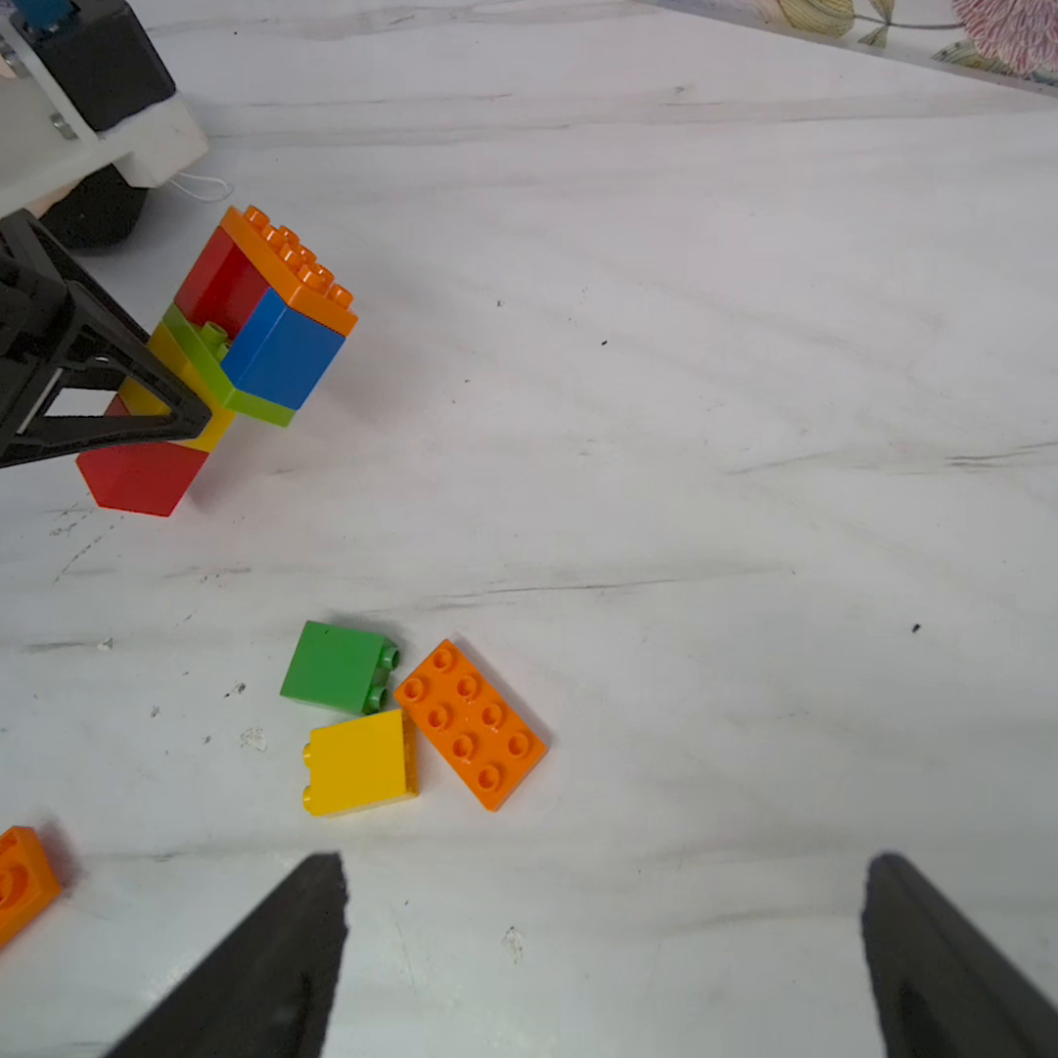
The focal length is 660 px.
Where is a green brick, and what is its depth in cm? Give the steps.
Pixel: (341, 662)
Endpoints: (293, 657), (387, 679)
Size in pixels = sqrt((387 - 293)^2 + (679 - 657)^2) = 97 px
Physical size ≈ 4.3 cm
Depth = focal length * physical size / size in pixels = 660 * 4.3 / 97 = 29.3 cm
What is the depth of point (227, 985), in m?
0.069
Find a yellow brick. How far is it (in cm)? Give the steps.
Pixel: (360, 756)
Endpoints: (310, 774), (414, 750)
Size in pixels = sqrt((414 - 310)^2 + (774 - 750)^2) = 107 px
Physical size ≈ 4.2 cm
Depth = focal length * physical size / size in pixels = 660 * 4.2 / 107 = 25.9 cm
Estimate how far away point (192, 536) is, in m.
0.333
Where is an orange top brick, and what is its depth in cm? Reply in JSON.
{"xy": [282, 257], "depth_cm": 26.9}
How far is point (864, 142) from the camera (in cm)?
41.6
